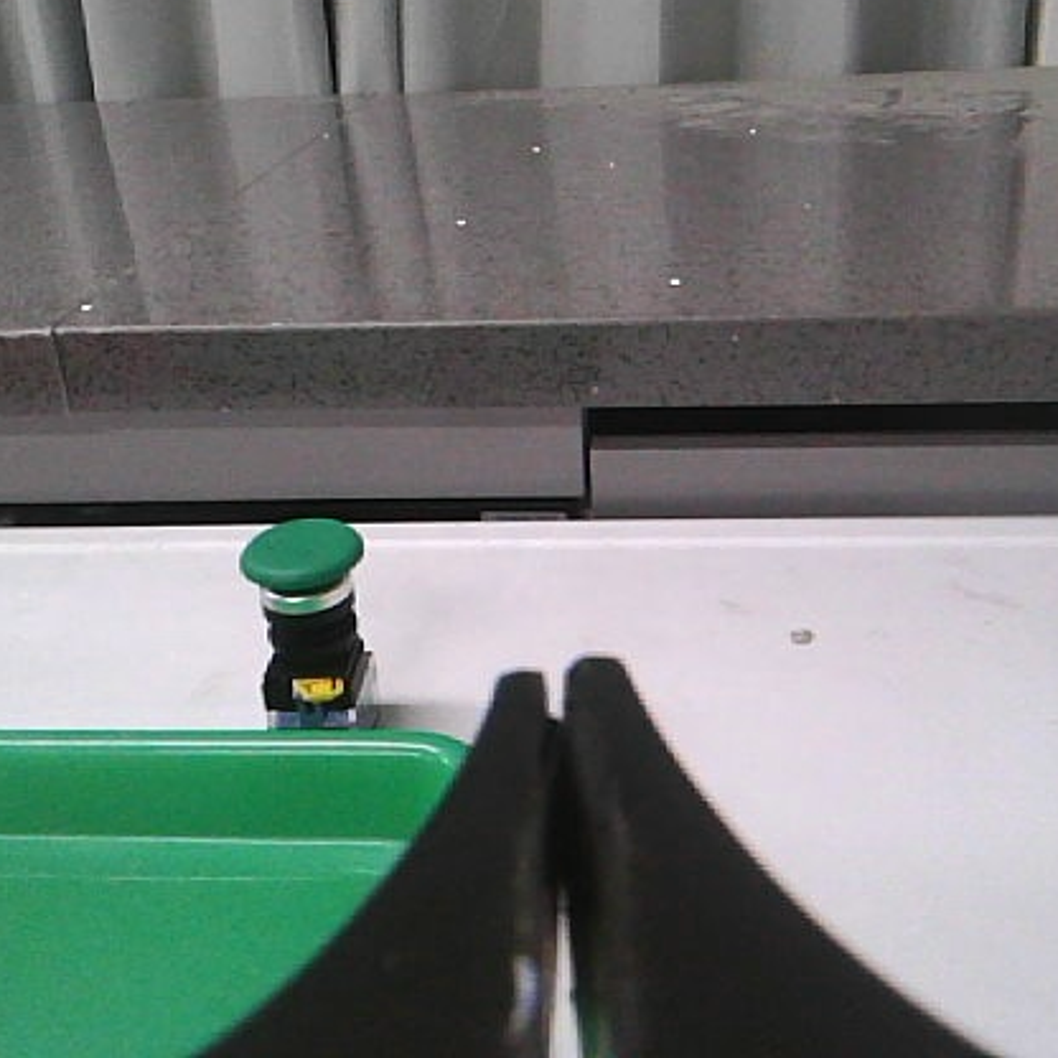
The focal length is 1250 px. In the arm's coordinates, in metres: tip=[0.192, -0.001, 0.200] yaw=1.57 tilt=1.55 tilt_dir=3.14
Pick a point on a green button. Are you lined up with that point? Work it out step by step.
Green button: pixel (306, 555)
Spot straight below the gripper: below the image
Error right in the image ≈ -0.085 m
Error up in the image ≈ 0.253 m
Image right, in the arm's axes = (cos(yaw), sin(yaw)) = (cos(1.57), sin(1.57)) = (0.001, 1.000)
Image up, in the arm's axes = (-sin(yaw), cos(yaw)) = (-1.000, 0.001)
Move = error right · image right + error up · image up = -0.085 · (0.001, 1.000) + 0.253 · (-1.000, 0.001) = (-0.253, -0.085) m
Target = tip + move = (0.192, -0.001) + (-0.253, -0.085) = (-0.061, -0.086) m
Length of the move = √((-0.253)² + (-0.085)²) = 0.267 m
Lined up (within 0.02 m)? 0.267 ≥ 0.02, so no
